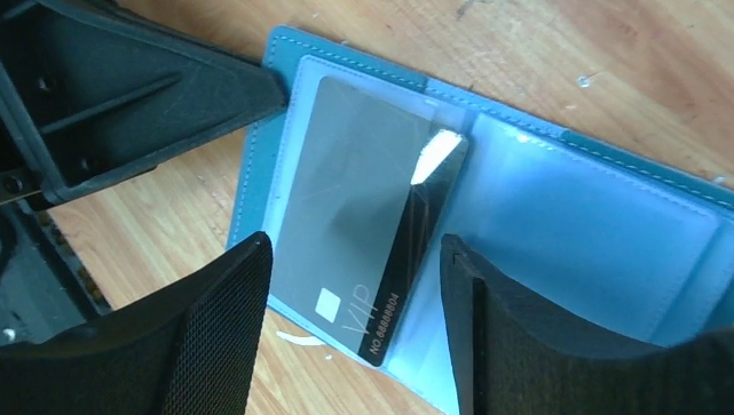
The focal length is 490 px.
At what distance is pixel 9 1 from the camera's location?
0.159 metres

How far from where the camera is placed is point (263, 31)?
0.177 m

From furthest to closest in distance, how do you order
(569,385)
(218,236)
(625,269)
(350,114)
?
(218,236) > (350,114) > (625,269) > (569,385)

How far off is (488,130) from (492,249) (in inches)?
1.37

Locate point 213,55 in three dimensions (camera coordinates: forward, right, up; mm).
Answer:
(163, -51, 51)

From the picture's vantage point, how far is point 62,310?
1.014ft

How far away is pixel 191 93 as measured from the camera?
16.7 cm

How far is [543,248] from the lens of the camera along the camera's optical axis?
137mm

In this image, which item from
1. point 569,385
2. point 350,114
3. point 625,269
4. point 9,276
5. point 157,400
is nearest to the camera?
point 569,385

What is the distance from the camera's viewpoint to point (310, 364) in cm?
20.5

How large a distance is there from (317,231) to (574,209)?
0.277ft

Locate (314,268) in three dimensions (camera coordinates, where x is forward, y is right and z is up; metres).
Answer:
(0.177, -0.019, -0.021)

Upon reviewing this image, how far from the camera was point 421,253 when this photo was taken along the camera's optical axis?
6.12 inches

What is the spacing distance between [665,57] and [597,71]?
0.61 inches

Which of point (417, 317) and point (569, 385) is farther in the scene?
point (417, 317)

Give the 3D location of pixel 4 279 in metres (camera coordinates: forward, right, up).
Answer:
(0.336, -0.244, -0.048)

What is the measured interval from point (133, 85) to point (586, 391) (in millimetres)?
167

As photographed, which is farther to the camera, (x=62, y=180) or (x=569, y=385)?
(x=62, y=180)

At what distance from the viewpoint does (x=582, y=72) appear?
0.126 meters

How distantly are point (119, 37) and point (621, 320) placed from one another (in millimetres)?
177

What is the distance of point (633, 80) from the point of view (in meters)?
0.120

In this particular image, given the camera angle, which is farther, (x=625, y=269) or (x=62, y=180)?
(x=62, y=180)
